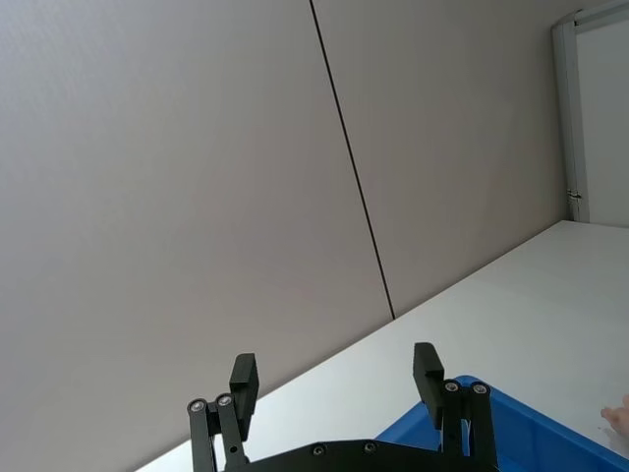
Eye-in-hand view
Estimate depth: the wall at x=197, y=197. Give it in centimetres. Just the number.
=> 45.4
the camera and the surface at x=30, y=455 more than 62cm apart? (Y/N)
=> N
Say whether the surface at x=108, y=425 is located less than 20cm from the camera that shot this. (Y/N)
=> N
Can you tell how far the surface at x=259, y=289 is from the camera? Give it in centimetres. Just the number.
=> 50.5
Along the viewing direction, how far away is the surface at x=305, y=153? Give it in centimetres. Just the number.
=> 50.5
